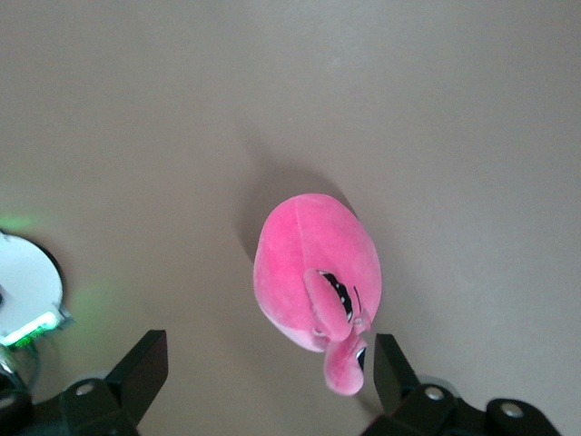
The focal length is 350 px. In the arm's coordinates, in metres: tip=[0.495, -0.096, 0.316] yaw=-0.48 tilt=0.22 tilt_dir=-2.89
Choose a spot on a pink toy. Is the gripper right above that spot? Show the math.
Pink toy: pixel (318, 272)
Spot straight below the gripper: (312, 245)
Offset right in the picture ≈ 0.010 m
Offset up in the picture ≈ -0.012 m
Picture right, in the arm's axes = (cos(yaw), sin(yaw)) = (cos(-0.48), sin(-0.48)) = (0.887, -0.462)
Picture up, in the arm's axes = (-sin(yaw), cos(yaw)) = (0.462, 0.887)
Move = offset right × picture right + offset up × picture up = 0.010 × (0.887, -0.462) + (-0.012) × (0.462, 0.887) = (0.003, -0.015) m
New position = tip + move = (0.495, -0.096) + (0.003, -0.015) = (0.498, -0.111) m
Distance to move = √(0.003² + (-0.015)²) = 0.015 m
Lined up (within 0.02 m)? 0.015 < 0.02, so yes
